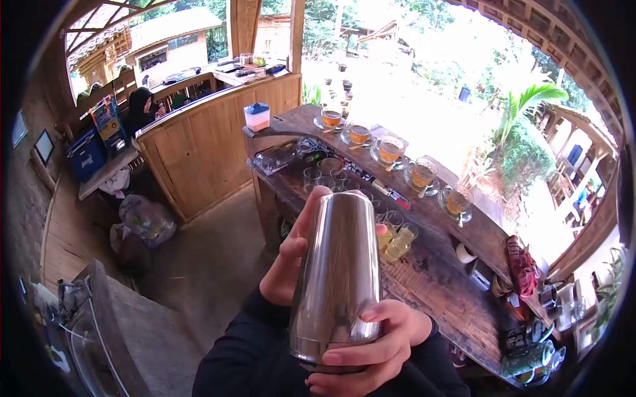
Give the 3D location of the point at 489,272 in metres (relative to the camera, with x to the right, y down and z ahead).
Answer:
(0.641, 0.292, 0.544)

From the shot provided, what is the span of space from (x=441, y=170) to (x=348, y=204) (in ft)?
3.96

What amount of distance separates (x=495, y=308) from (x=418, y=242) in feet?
1.50

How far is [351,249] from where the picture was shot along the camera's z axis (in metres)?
0.17

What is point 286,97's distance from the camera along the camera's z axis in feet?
5.08

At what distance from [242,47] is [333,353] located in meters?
2.80

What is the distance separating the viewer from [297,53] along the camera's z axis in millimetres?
1345

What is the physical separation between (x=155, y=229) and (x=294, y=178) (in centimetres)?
127.4

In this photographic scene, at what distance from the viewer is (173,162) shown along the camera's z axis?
3.510 ft

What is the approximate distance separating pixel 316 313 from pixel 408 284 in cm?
51.2

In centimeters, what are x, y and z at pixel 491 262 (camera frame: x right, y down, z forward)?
(53.8, 20.9, 45.3)

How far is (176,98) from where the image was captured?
68.09 inches

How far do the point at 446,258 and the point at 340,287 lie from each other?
2.136 ft

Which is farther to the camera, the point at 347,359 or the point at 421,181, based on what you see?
the point at 421,181

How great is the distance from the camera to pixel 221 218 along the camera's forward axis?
1.48 m

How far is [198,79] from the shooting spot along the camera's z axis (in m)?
1.68

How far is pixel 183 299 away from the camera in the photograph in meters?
1.09

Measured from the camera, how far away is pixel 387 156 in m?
0.65

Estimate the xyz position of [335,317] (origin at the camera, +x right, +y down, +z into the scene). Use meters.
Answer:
(0.011, 0.094, 0.139)
